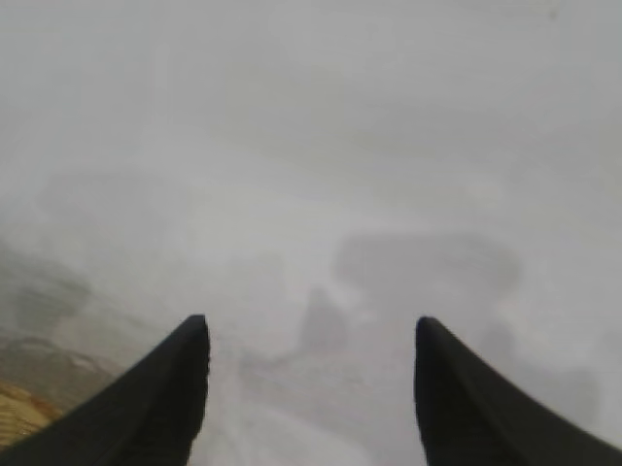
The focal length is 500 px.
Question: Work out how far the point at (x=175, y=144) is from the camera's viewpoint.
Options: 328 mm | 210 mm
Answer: 328 mm

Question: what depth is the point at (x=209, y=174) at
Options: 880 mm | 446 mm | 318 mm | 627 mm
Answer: 318 mm

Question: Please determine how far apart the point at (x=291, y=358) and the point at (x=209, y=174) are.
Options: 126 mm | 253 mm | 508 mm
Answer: 126 mm

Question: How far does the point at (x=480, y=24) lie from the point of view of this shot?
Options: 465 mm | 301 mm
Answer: 301 mm

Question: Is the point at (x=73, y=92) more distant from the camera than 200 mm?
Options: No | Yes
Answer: Yes

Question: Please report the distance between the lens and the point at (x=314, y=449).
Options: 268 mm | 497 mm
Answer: 268 mm

